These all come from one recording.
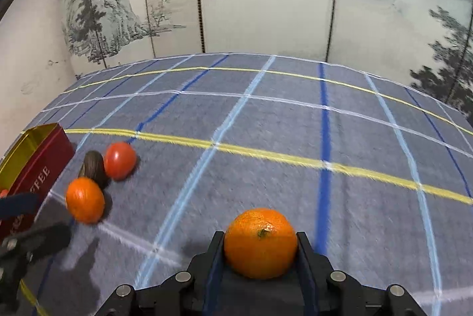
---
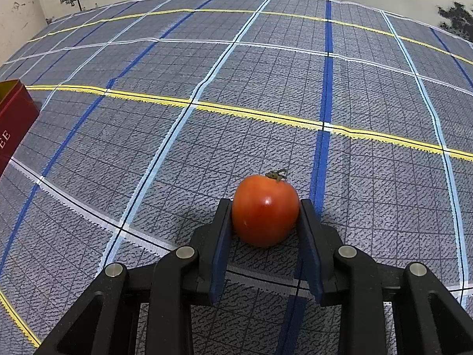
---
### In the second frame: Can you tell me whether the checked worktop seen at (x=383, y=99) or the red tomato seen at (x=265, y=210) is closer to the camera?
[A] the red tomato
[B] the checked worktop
[A] the red tomato

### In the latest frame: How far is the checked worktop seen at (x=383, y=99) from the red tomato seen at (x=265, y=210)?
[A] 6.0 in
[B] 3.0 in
[A] 6.0 in

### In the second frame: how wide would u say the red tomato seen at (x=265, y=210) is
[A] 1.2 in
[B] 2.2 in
[A] 1.2 in

